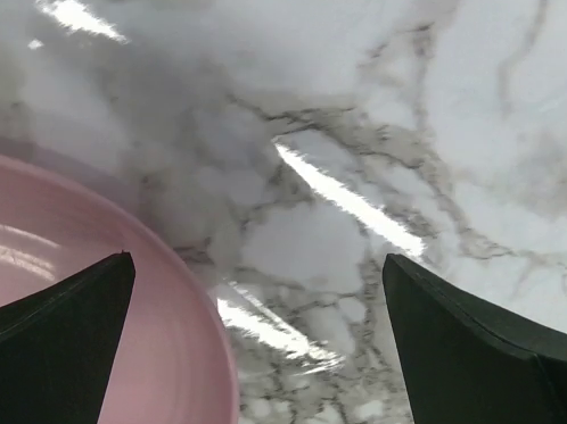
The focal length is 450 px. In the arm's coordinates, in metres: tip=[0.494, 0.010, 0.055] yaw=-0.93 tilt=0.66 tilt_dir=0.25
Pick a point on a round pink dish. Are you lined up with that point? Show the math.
Round pink dish: pixel (1, 226)
Going straight down, the gripper lands at: (238, 236)
Error right in the picture ~ -0.082 m
Error up in the picture ~ 0.012 m
Picture right, in the arm's axes = (cos(yaw), sin(yaw)) = (cos(-0.93), sin(-0.93)) = (0.598, -0.802)
Picture up, in the arm's axes = (-sin(yaw), cos(yaw)) = (0.802, 0.598)
Move = error right * picture right + error up * picture up = -0.082 * (0.598, -0.802) + 0.012 * (0.802, 0.598) = (-0.039, 0.073) m
New position = tip + move = (0.494, 0.010) + (-0.039, 0.073) = (0.455, 0.083) m
Length of the move = sqrt((-0.039)**2 + 0.073**2) = 0.083 m
Lined up (within 0.02 m)? 0.083 >= 0.02, so no
